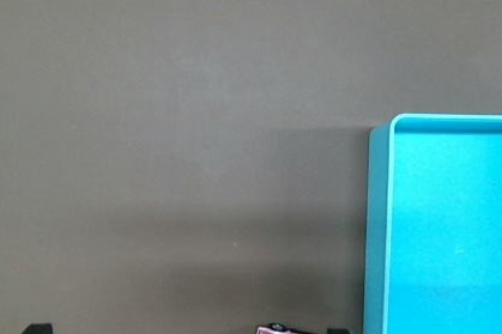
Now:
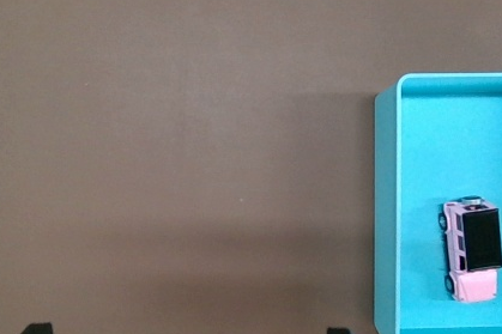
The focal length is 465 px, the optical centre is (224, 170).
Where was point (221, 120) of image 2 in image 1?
[208, 157]
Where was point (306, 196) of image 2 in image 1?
[295, 236]
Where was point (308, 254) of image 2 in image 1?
[298, 295]
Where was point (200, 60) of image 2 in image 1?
[187, 96]
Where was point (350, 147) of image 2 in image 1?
[342, 186]
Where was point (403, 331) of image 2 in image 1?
out of view
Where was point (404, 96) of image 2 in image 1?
[398, 134]
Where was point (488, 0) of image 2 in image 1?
[487, 34]
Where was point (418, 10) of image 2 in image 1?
[414, 44]
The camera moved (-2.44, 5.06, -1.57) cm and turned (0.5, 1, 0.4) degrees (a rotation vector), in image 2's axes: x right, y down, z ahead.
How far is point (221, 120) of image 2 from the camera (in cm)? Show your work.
Same point in image 1: (208, 157)
Lens distortion: small
Corrected for the turn = (208, 157) rotated by (-0.5, -1, -0.4) degrees = (200, 161)
Parallax in y = 161 - 120 = 41 px
Pixels from centre = 161 - 170 = -9 px
Depth = (focal length · move down - pixels from centre · move ahead) / parallax = (465 · 5.06 - (-9) · (-1.57)) / 41 = (2352.9 - 14.13) / 41 = 2338.77 / 41 = 57.0 cm
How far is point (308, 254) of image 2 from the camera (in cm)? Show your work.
Same point in image 1: (298, 295)
Lens distortion: small
Corrected for the turn = (298, 295) rotated by (-0.5, -1, -0.4) degrees = (291, 299)
Parallax in y = 299 - 254 = 45 px
Pixels from centre = 299 - 170 = 129 px
Depth = (focal length · move down - pixels from centre · move ahead) / parallax = (465 · 5.06 - 129 · (-1.57)) / 45 = (2352.9 - (-202.53)) / 45 = 2555.43 / 45 = 56.8 cm
